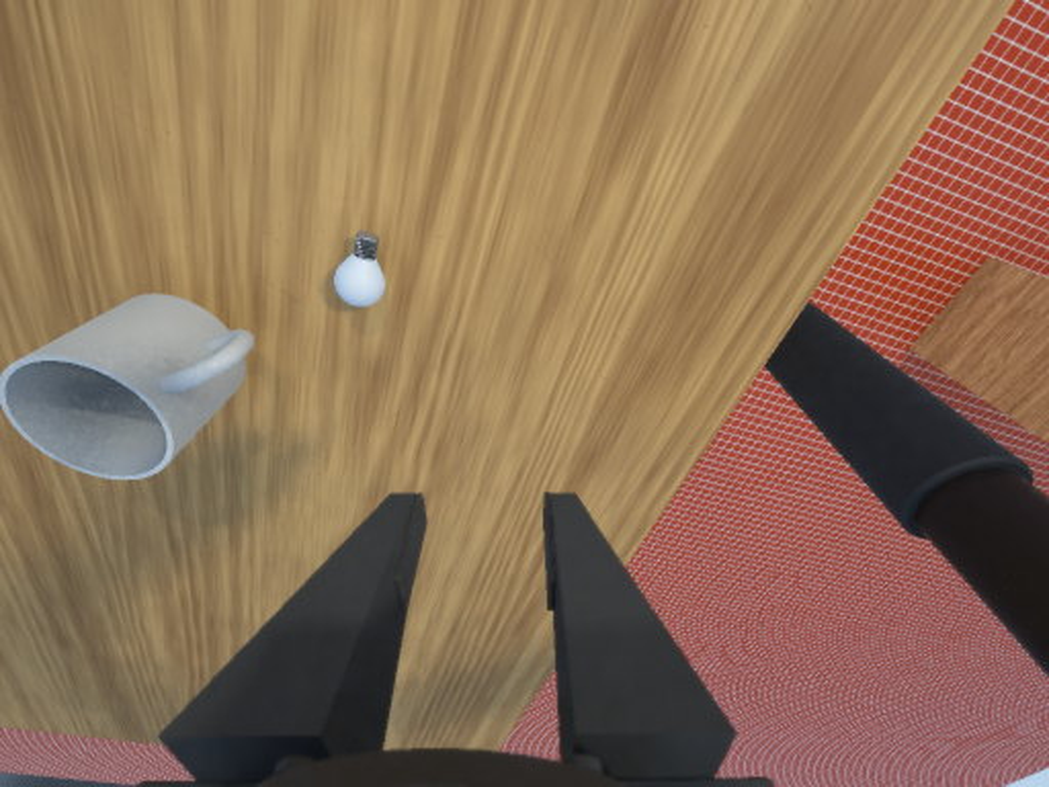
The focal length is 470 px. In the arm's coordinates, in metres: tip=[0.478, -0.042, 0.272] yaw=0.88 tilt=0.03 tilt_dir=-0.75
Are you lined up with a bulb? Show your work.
Bulb: pixel (361, 273)
Where the gripper would land: (505, 274)
Gap right in the picture ≈ -0.077 m
Gap up in the picture ≈ 0.009 m
Picture right, in the arm's axes = (cos(yaw), sin(yaw)) = (cos(0.88), sin(0.88)) = (0.637, 0.771)
Picture up, in the arm's axes = (-sin(yaw), cos(yaw)) = (-0.771, 0.637)
Move = gap right × picture right + gap up × picture up = -0.077 × (0.637, 0.771) + 0.009 × (-0.771, 0.637) = (-0.056, -0.054) m
New position = tip + move = (0.478, -0.042) + (-0.056, -0.054) = (0.422, -0.096) m
Distance to move = √((-0.056)² + (-0.054)²) = 0.078 m
Lined up (within 0.02 m)? 0.078 ≥ 0.02, so no
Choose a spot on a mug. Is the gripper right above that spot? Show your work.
Mug: pixel (138, 357)
Where the gripper would land: (505, 274)
Gap right in the picture ≈ -0.185 m
Gap up in the picture ≈ -0.022 m
Picture right, in the arm's axes = (cos(yaw), sin(yaw)) = (cos(0.88), sin(0.88)) = (0.637, 0.771)
Picture up, in the arm's axes = (-sin(yaw), cos(yaw)) = (-0.771, 0.637)
Move = gap right × picture right + gap up × picture up = -0.185 × (0.637, 0.771) + (-0.022) × (-0.771, 0.637) = (-0.101, -0.157) m
New position = tip + move = (0.478, -0.042) + (-0.101, -0.157) = (0.377, -0.199) m
Distance to move = √((-0.101)² + (-0.157)²) = 0.187 m
Lined up (within 0.02 m)? 0.187 ≥ 0.02, so no
